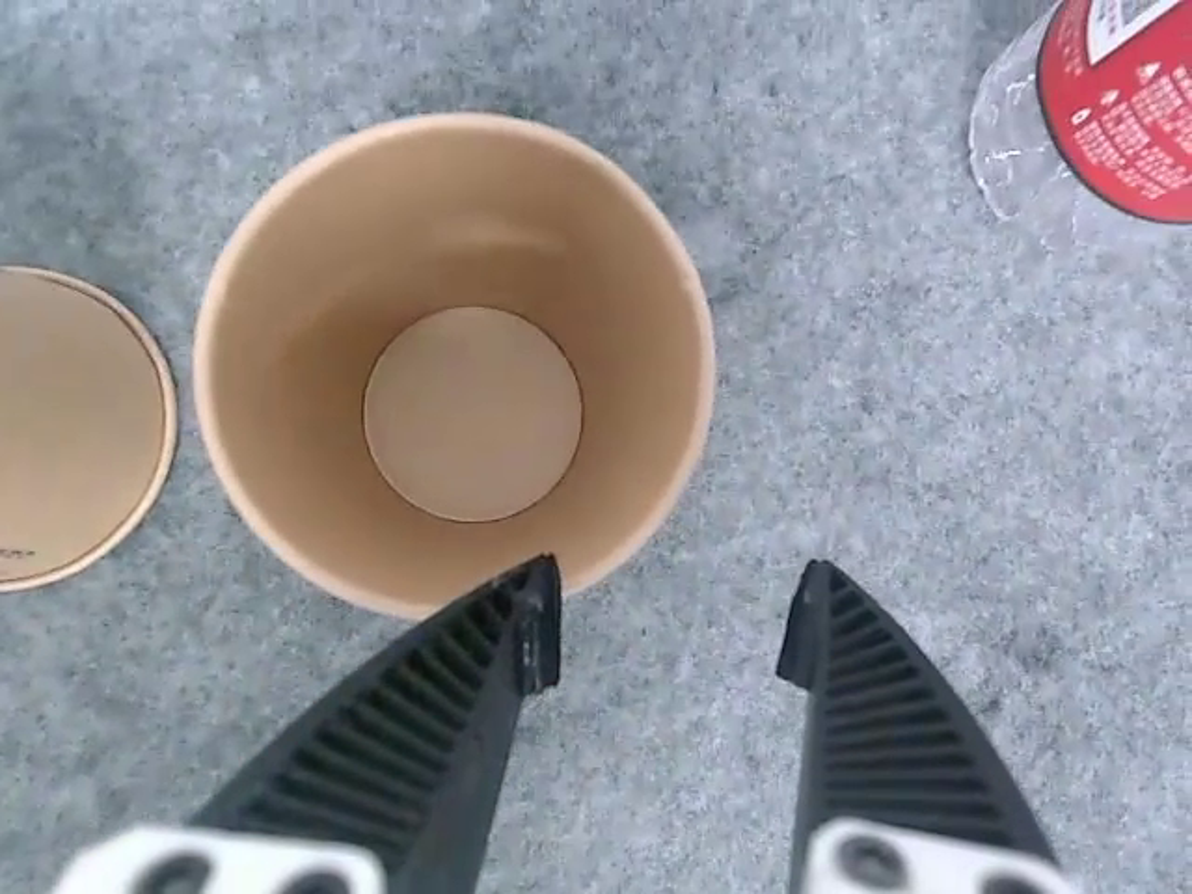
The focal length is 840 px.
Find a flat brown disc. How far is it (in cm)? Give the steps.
Position in the image: (66, 427)
Edge pixels: (88, 284), (88, 565)
Apparent size = 565 - 284 = 281 px
Physical size ≈ 6.4 cm
Distance from the camera = focal length * physical size / apparent size = 840 * 6.4 / 281 = 19.1 cm
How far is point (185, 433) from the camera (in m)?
0.198
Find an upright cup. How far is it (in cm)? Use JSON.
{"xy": [459, 364], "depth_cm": 20.1}
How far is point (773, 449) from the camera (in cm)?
20.7
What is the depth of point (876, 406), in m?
0.210
